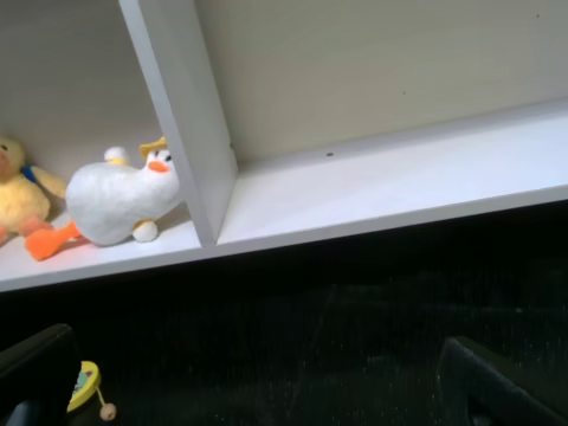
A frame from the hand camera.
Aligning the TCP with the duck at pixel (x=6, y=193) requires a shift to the left.
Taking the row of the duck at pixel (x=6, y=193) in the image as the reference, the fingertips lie below it.
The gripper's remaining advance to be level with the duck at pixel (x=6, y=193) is 302 millimeters.
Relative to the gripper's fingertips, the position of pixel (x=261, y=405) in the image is lower.
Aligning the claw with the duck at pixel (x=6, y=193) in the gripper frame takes 285 millimeters left and 103 millimeters down.
